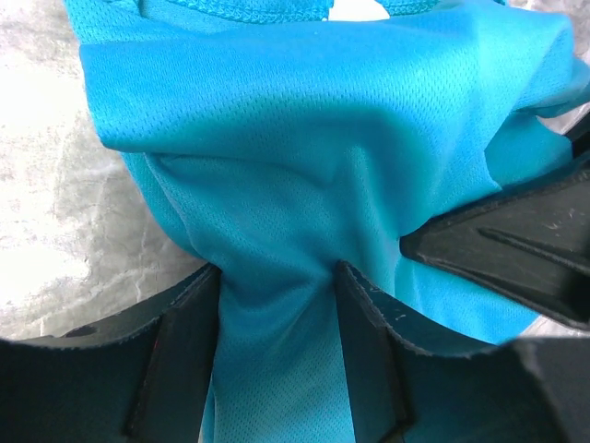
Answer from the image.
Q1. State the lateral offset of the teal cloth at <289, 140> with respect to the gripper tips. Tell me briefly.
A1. From here, 5 mm right.

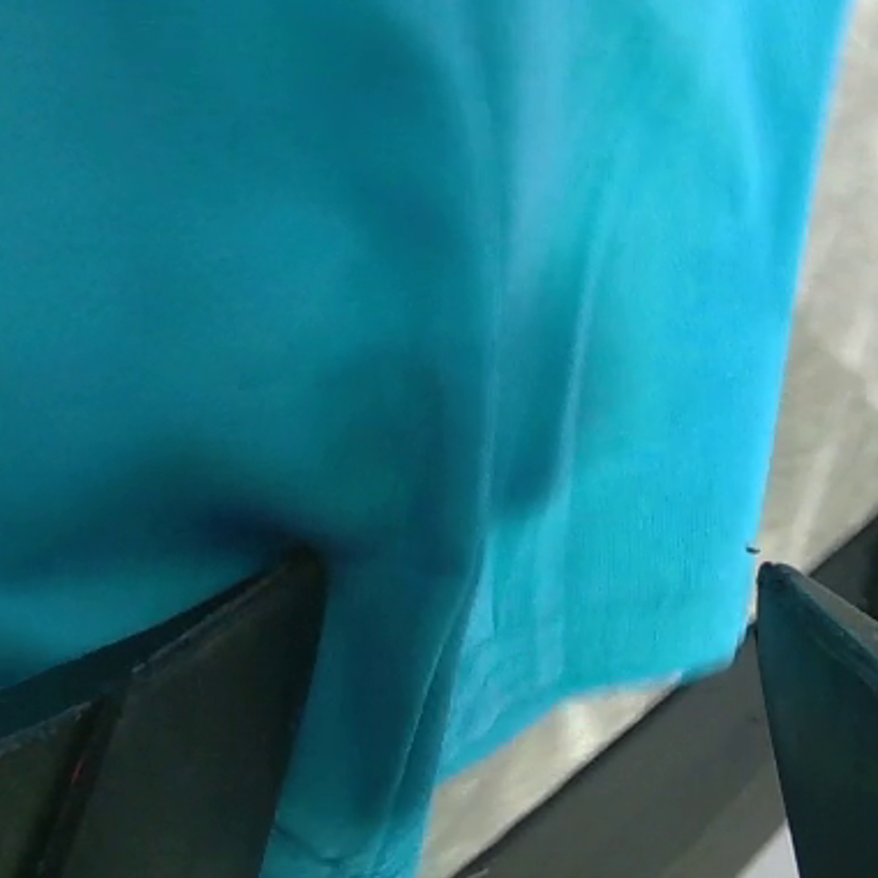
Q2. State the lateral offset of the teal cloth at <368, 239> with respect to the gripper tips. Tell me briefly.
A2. From here, 23 mm left.

